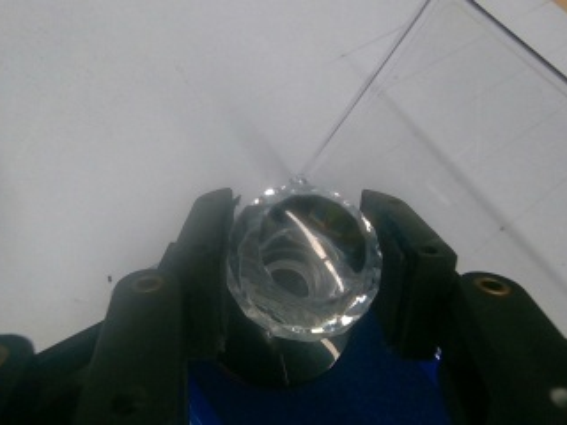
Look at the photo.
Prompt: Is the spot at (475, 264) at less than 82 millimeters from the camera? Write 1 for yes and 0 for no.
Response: 0

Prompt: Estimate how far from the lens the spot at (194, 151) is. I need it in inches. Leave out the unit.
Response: 7.0

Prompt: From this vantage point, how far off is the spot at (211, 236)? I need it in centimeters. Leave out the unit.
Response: 8.4

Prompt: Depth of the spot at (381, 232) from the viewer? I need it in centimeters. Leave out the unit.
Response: 9.0

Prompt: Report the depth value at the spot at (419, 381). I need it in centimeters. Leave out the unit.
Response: 13.5

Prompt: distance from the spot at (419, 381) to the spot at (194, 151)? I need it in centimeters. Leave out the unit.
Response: 13.1

